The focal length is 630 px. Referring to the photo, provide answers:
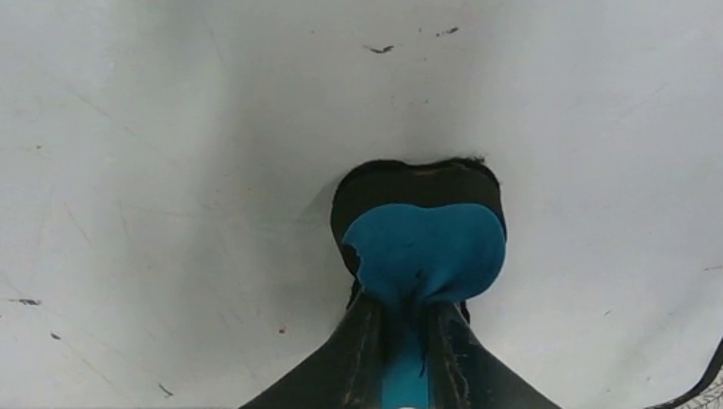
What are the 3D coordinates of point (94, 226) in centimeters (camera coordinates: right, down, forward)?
(-5.6, 0.5, 13.6)

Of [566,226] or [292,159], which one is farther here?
[566,226]

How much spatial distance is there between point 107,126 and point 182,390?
9.1cm

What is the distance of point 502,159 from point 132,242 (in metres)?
0.083

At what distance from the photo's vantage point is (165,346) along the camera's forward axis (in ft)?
0.544

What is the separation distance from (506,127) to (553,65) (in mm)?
16

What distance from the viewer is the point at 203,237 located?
5.59 inches

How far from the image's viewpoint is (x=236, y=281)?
0.503 ft

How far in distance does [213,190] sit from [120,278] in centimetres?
3.4

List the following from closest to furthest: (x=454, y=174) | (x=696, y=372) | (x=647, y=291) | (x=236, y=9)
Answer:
(x=236, y=9) < (x=454, y=174) < (x=647, y=291) < (x=696, y=372)

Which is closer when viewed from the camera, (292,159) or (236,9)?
(236,9)

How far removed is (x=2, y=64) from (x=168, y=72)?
1.04 inches

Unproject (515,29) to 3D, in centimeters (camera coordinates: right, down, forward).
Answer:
(2.9, -3.3, 11.9)

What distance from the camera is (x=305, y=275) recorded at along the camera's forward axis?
0.157m

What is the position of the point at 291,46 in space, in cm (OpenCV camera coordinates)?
(-1.2, -2.8, 11.5)

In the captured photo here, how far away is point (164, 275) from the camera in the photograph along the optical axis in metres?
0.148

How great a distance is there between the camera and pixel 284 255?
0.150 m

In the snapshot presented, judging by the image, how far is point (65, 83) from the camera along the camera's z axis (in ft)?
0.375

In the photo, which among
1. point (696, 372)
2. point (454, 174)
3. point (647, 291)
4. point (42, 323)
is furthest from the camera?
point (696, 372)

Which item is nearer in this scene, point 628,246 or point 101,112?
point 101,112

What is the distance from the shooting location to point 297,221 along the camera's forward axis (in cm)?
14.4

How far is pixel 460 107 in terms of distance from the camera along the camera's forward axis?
129 mm

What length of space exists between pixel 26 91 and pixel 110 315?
6.2 cm
